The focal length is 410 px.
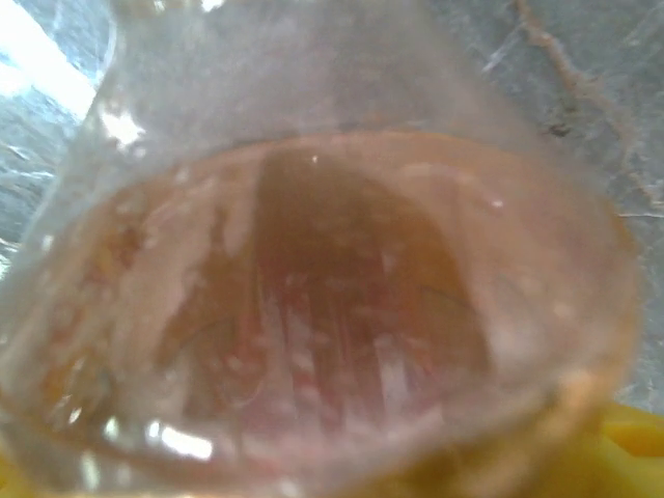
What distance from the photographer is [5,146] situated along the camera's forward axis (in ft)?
0.24

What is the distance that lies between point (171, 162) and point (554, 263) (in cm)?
8.6

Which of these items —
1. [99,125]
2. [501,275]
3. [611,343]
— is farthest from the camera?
[611,343]

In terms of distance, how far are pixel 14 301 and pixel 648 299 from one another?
14.6cm

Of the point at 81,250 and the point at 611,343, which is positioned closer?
the point at 81,250

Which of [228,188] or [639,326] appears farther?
[639,326]

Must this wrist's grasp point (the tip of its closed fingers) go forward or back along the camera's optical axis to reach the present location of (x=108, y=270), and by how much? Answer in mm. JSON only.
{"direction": "back", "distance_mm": 17}

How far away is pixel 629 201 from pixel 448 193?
0.04 m

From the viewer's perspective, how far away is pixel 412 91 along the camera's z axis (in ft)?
0.24

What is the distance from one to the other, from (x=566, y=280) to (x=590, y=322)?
18 mm

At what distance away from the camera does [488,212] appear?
86mm

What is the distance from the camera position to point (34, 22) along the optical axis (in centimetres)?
6.2

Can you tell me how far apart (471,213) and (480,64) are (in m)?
0.03

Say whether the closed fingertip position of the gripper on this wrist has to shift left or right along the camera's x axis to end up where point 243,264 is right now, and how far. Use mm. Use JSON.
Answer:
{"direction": "left", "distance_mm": 18}

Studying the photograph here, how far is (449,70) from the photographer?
0.07 m

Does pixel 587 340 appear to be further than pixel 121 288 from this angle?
Yes

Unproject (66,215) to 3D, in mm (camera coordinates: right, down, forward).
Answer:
(-51, -6, 77)

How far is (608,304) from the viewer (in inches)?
4.11

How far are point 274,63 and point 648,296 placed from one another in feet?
0.35

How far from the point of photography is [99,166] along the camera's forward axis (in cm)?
7.4

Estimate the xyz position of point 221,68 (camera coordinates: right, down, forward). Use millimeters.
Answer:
(-19, -30, 68)

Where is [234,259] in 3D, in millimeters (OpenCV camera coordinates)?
(-20, 3, 78)

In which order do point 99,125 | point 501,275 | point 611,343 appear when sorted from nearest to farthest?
point 99,125
point 501,275
point 611,343

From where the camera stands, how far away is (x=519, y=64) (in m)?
0.07

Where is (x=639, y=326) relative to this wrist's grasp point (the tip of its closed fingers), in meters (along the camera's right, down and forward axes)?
(0.083, -0.013, 0.017)

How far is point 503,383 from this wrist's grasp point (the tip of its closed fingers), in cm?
3.9

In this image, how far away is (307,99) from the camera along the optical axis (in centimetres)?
7.1
